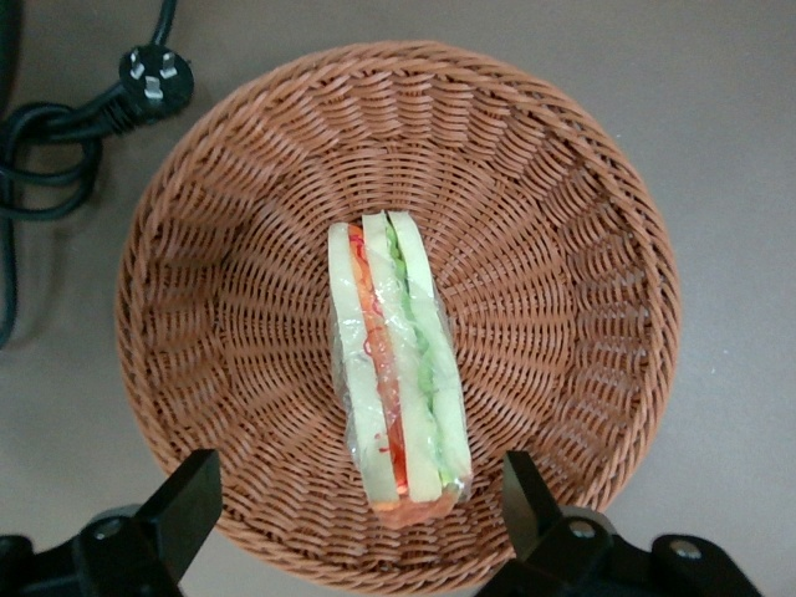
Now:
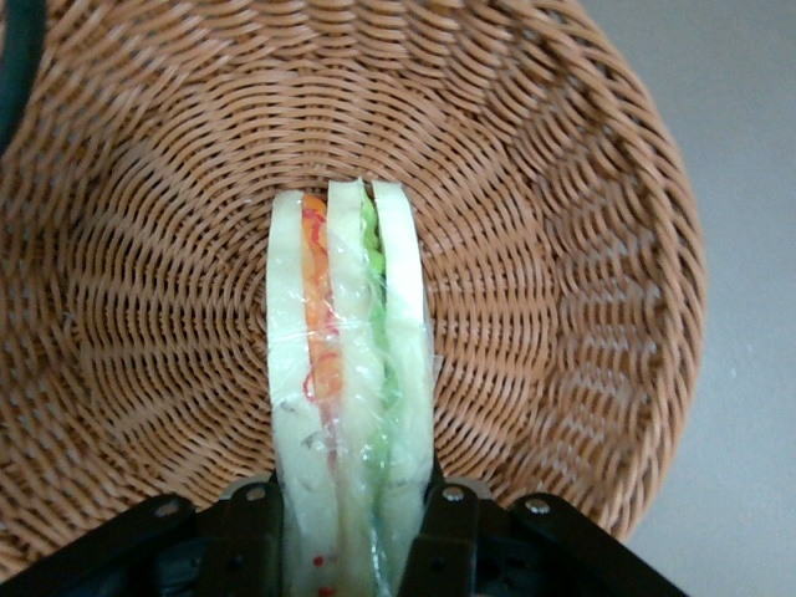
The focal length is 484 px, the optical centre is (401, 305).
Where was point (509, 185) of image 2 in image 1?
[540, 231]
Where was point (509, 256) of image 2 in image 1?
[539, 283]
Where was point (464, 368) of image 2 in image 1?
[505, 365]
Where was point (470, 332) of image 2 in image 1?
[510, 339]
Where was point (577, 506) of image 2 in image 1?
[587, 466]
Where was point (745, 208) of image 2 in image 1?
[723, 244]
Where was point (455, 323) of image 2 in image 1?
[500, 332]
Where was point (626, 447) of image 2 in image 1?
[622, 423]
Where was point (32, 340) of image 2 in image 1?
[197, 341]
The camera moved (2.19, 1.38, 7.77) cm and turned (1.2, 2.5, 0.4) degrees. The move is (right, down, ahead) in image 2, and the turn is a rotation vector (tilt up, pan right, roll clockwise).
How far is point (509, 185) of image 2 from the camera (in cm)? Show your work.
In image 1: (540, 231)
Lens distortion: small
With the camera's turn undone = (540, 231) rotated by (-1.2, -2.5, -0.4) degrees = (517, 241)
Parallax in y = 241 − 185 = 56 px
Pixels from centre = 241 − 305 = -64 px
Depth = (focal length × move down − pixels from centre × move ahead) ÷ parallax = (484 × 1.38 − (-64) × 7.77) ÷ 56 = (667.92 − (-497.28)) ÷ 56 = 1165.2 ÷ 56 = 20.8 cm
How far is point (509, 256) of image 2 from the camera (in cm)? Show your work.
In image 1: (539, 283)
Lens distortion: small
With the camera's turn undone = (539, 283) rotated by (-1.2, -2.5, -0.4) degrees = (516, 292)
Parallax in y = 292 − 256 = 36 px
Pixels from centre = 292 − 305 = -13 px
Depth = (focal length × move down − pixels from centre × move ahead) ÷ parallax = (484 × 1.38 − (-13) × 7.77) ÷ 36 = (667.92 − (-101.01)) ÷ 36 = 768.93 ÷ 36 = 21.4 cm
